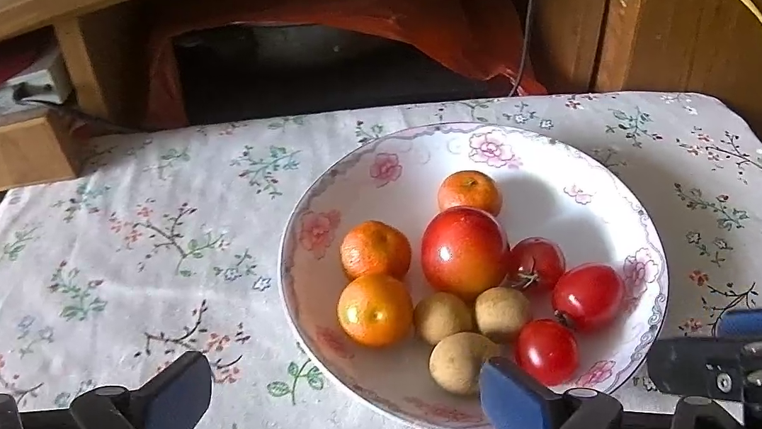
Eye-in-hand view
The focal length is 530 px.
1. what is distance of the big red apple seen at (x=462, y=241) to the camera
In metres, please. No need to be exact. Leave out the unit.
0.23
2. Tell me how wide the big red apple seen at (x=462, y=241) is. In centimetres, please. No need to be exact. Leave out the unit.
4
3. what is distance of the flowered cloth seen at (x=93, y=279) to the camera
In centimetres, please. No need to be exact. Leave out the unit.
28
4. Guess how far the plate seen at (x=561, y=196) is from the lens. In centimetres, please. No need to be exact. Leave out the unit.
28
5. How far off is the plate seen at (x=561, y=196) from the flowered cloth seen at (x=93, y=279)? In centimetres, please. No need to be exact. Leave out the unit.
27
